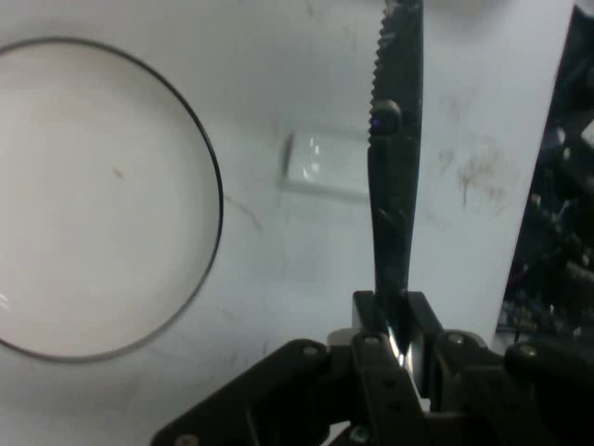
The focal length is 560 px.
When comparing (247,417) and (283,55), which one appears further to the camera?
(283,55)

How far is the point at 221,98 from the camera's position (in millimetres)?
341

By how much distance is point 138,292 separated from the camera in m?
0.35

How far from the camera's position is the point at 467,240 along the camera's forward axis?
0.35 metres

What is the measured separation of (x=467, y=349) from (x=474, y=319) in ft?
0.78

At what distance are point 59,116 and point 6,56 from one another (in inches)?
1.73

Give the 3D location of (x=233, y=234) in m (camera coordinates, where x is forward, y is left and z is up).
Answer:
(0.351, 0.040, -0.008)

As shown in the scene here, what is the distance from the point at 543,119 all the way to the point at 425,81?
7.5 cm

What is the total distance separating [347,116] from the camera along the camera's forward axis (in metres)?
0.34

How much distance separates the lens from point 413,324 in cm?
16.2

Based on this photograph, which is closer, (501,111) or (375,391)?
(375,391)

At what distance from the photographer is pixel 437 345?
0.14m

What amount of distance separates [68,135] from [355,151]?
0.17m

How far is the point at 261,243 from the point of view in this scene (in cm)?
35.2

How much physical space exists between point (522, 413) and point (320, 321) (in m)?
0.26

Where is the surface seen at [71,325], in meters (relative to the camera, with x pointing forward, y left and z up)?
(0.353, 0.140, -0.064)

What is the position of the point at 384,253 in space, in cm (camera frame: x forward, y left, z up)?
(16.8, -2.6, -0.9)

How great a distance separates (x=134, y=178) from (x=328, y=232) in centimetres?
12.4

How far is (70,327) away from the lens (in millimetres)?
353

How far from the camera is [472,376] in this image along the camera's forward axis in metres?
0.11
